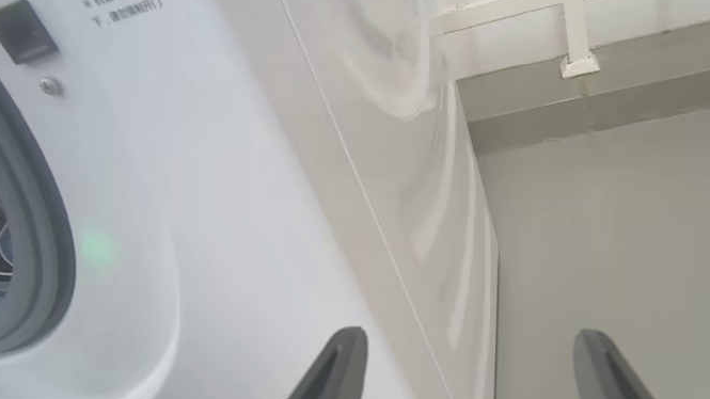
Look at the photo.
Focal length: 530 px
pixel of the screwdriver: not in view
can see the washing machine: yes
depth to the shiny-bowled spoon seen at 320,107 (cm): not found
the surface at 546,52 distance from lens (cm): 115.7
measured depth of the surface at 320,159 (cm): 26.0
